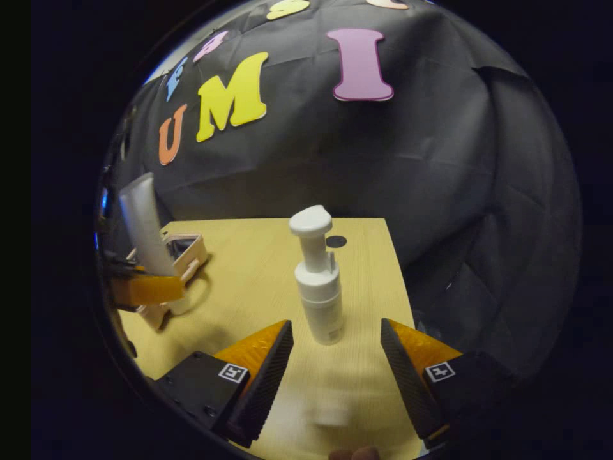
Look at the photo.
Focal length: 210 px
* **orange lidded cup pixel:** not in frame
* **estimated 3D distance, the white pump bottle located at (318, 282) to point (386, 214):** 55.4 centimetres
